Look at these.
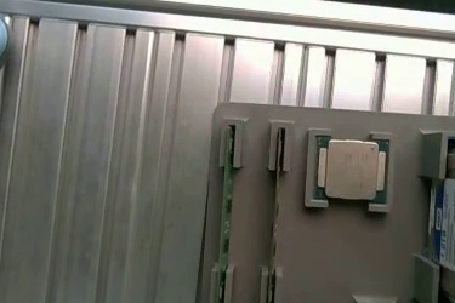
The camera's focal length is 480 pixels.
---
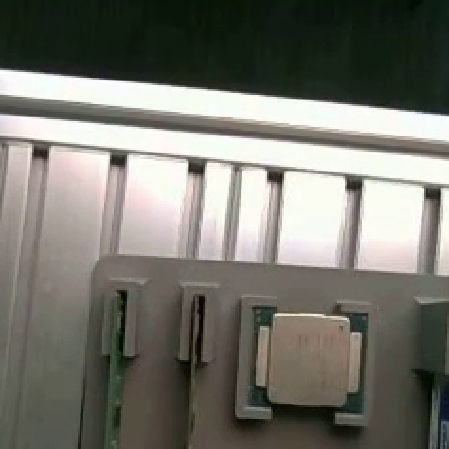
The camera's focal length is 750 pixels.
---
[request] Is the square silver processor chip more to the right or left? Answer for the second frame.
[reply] right
